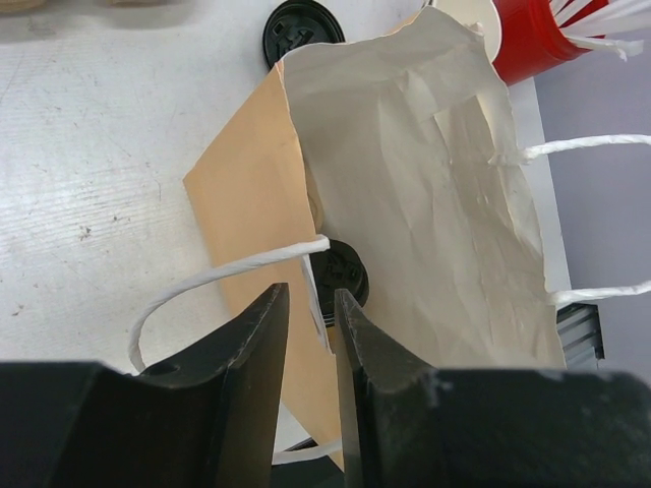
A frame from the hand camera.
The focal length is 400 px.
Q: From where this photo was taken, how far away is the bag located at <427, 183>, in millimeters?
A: 264 mm.
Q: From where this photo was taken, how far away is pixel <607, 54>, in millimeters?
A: 559 mm.
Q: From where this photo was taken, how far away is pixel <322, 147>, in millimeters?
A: 338 mm.
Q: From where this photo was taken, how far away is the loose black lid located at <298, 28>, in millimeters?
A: 411 mm.
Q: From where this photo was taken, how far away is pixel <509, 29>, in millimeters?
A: 419 mm.
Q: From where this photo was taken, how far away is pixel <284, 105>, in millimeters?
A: 139 mm.
